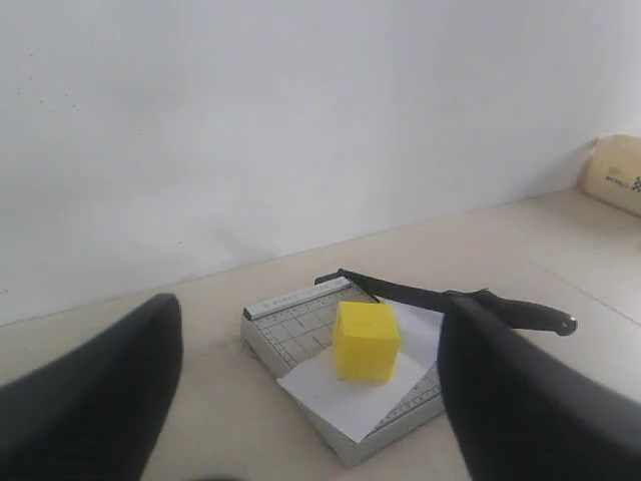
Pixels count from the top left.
Question: Robot, how far forward along the gripper's pointing direction is the cube from your fingertips in centimeters? Round it.
Answer: ~33 cm.

Question: Quick one: is the paper at pixel (353, 406) leftward of the tool tip? Yes or no?
Answer: No.

Question: lateral/vertical alignment correction for the cube
Measure in centimeters. Round it.
Answer: Right by 6 cm; down by 23 cm.

